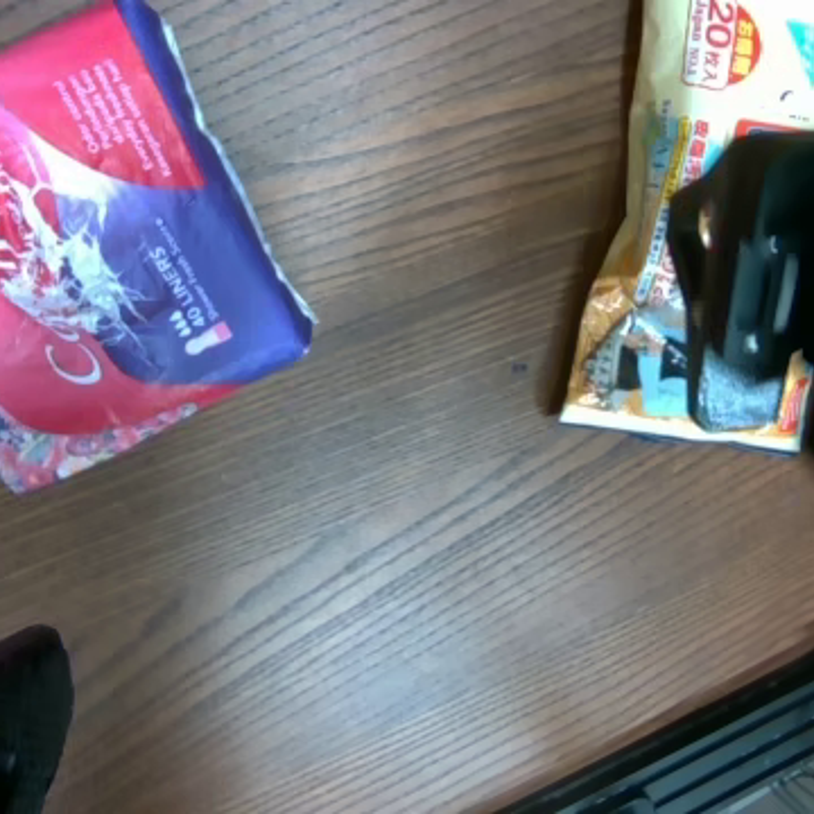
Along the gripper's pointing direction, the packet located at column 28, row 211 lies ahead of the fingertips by 16.3 centimeters.
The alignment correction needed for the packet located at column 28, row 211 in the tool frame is 13.0 centimeters left and 2.7 centimeters up.
